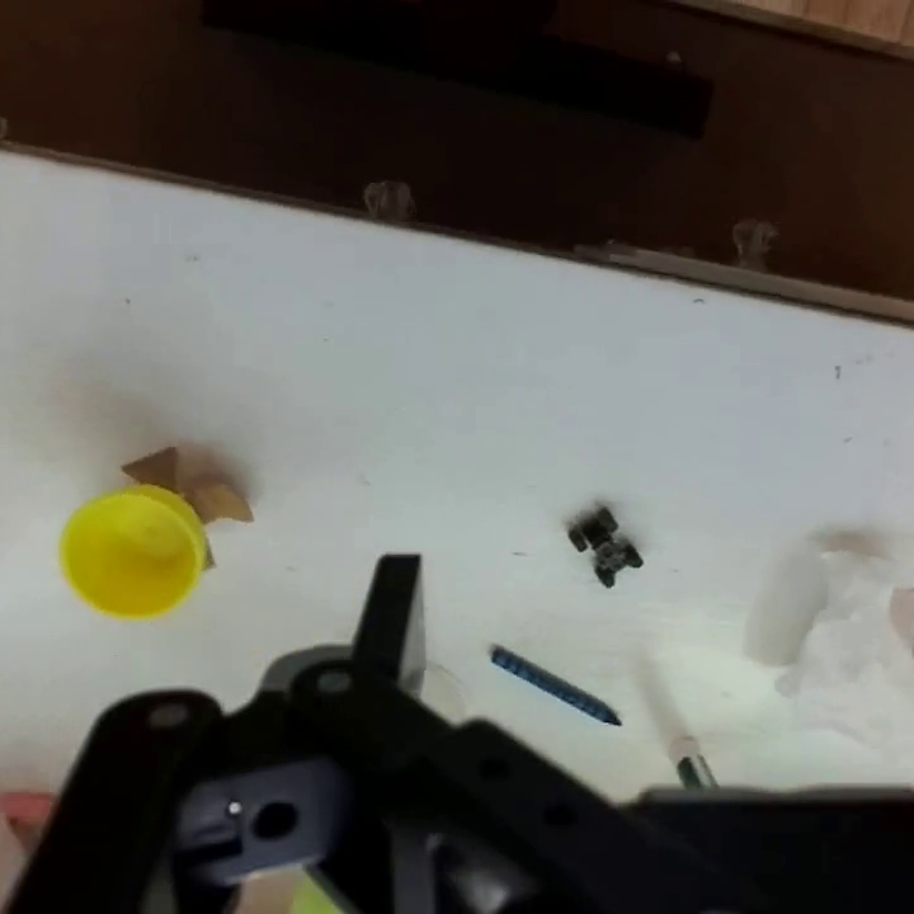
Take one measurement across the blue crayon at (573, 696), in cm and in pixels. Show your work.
True size ≈ 8.6 cm
Edges: (490, 651), (621, 722)
Size in the image = √((621 - 490)² + (722 - 651)²) = 149 px
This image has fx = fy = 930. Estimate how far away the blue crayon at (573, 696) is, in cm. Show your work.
Distance from the camera = focal length × true size / size in the image = 930 × 8.6 / 149 = 53.7 cm
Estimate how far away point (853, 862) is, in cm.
8.7
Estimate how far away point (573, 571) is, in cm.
49.8
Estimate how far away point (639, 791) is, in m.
0.537
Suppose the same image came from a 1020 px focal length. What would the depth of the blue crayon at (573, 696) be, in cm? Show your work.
Distance from the camera = focal length × true size / size in the image = 1020 × 8.6 / 149 = 58.9 cm
